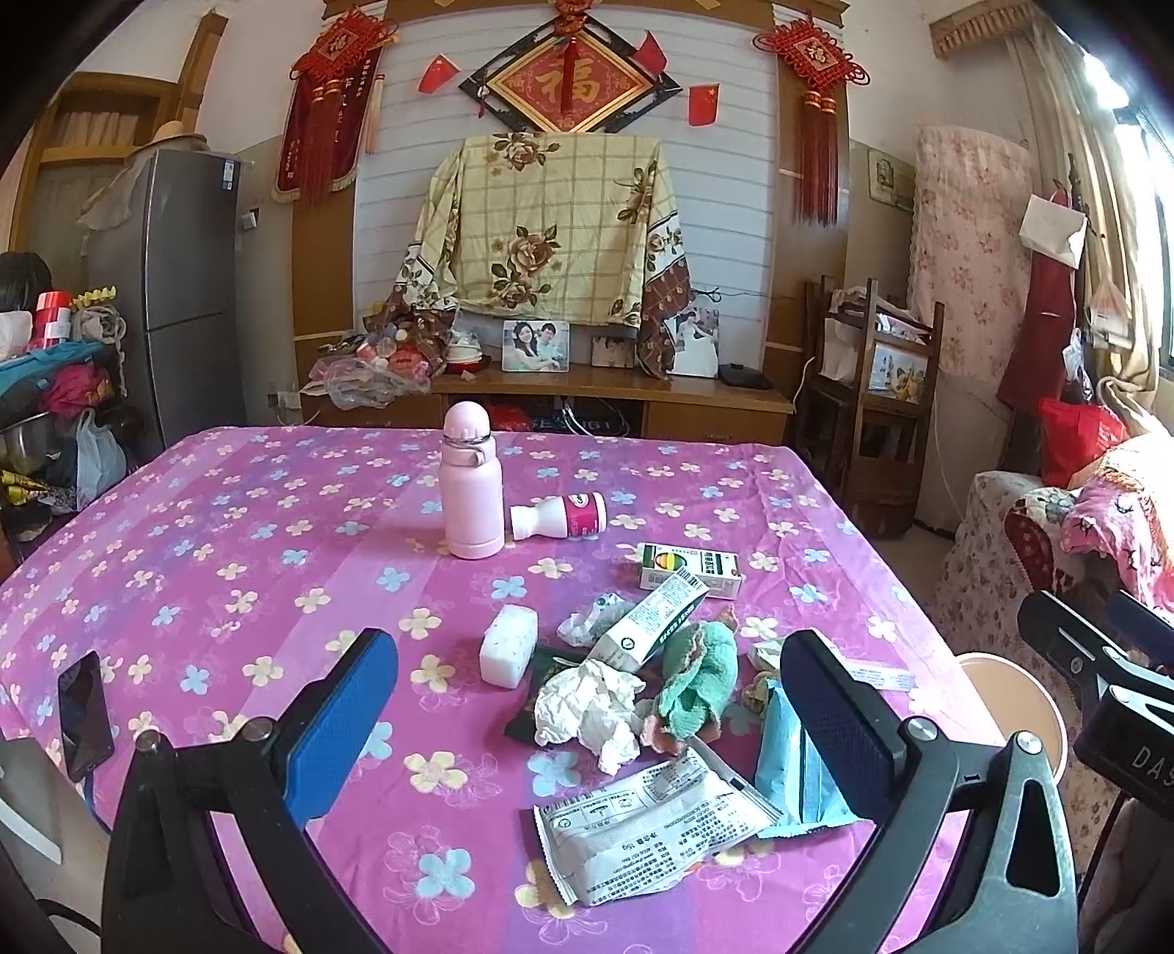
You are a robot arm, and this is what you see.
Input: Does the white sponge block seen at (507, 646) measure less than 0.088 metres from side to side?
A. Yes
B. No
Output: A.
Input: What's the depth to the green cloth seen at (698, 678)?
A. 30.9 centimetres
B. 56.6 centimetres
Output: A.
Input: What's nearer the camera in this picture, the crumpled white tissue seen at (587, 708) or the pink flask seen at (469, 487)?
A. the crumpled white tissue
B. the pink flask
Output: A.
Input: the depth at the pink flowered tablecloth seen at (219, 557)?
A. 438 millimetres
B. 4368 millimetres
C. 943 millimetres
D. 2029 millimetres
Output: A.
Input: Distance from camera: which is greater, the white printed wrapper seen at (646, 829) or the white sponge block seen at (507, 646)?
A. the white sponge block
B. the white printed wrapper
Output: A.
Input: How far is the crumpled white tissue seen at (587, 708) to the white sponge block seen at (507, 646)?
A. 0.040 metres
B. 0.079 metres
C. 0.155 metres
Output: B.
